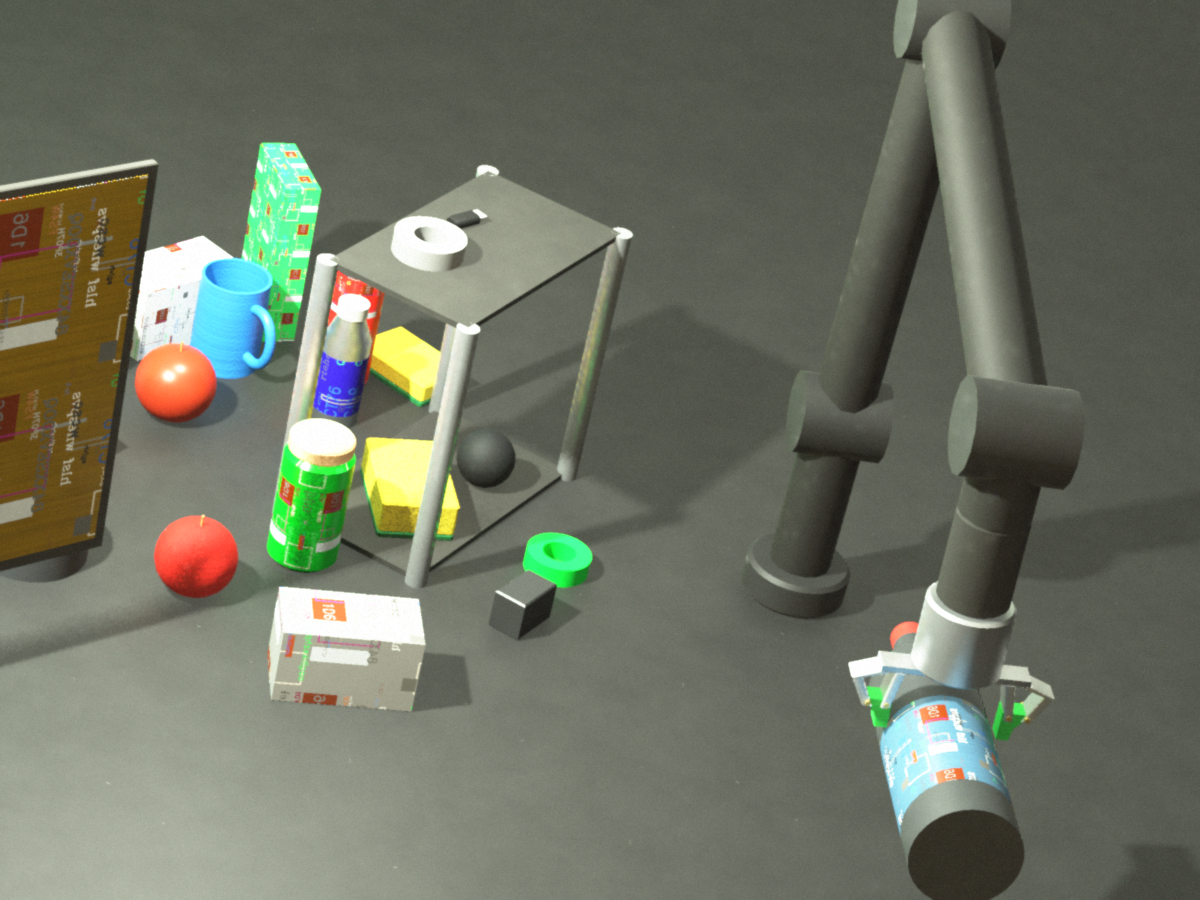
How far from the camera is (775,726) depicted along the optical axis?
10.208 ft

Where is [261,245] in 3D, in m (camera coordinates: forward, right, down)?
(3.488, -0.340, -0.206)

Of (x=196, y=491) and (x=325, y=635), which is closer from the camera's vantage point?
(x=325, y=635)

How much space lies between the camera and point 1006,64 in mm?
4461

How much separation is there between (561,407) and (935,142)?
0.75 meters

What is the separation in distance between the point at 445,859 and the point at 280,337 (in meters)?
0.81

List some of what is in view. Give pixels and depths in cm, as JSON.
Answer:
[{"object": "plug", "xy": [466, 218], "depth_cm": 320.3}]

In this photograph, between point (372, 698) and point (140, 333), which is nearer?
point (372, 698)

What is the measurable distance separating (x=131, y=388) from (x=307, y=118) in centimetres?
65.7

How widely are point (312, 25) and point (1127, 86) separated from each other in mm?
1077

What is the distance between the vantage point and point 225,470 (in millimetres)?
3287

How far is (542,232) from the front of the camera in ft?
10.60

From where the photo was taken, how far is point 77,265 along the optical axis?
2767 mm

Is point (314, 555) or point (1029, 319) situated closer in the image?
point (1029, 319)

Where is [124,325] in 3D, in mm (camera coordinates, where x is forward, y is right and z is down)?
(2835, -389, -102)

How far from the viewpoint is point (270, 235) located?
346.0 cm

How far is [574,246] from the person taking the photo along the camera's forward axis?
10.561 ft

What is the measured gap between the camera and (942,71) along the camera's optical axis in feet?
9.50
